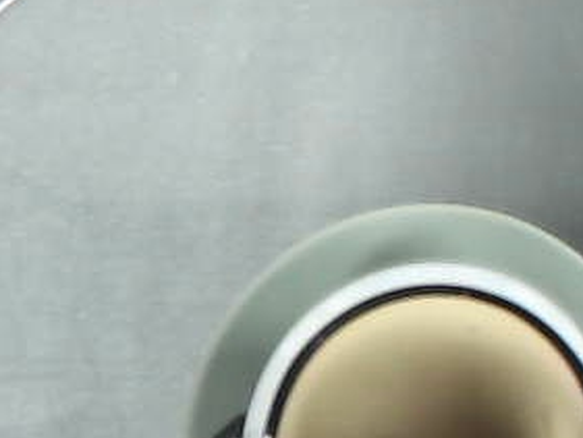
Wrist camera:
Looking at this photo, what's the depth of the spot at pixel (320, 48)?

0.477 metres

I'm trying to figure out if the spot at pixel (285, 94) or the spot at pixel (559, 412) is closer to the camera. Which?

The spot at pixel (559, 412)

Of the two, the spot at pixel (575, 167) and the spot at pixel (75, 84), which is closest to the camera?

The spot at pixel (575, 167)

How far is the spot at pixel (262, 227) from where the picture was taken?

0.457 metres

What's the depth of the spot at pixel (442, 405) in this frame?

0.109 metres

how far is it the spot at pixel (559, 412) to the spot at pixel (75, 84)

0.435 metres

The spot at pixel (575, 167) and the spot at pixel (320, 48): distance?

0.143 metres

